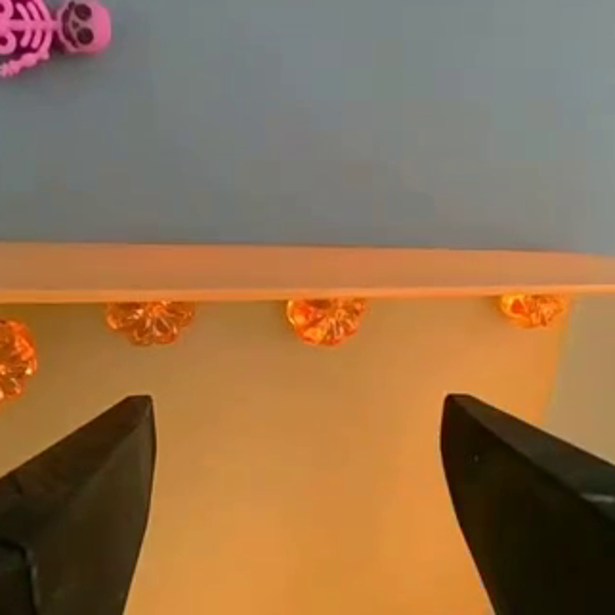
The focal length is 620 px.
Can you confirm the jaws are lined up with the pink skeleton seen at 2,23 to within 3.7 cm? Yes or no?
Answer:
No
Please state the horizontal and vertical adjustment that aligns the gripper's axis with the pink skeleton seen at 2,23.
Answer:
6.1 cm to the left, then 6.8 cm up
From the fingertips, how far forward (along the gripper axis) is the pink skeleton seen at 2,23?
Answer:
4.4 cm
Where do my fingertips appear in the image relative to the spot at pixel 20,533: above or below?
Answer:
Above
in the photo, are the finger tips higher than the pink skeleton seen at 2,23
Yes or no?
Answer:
No
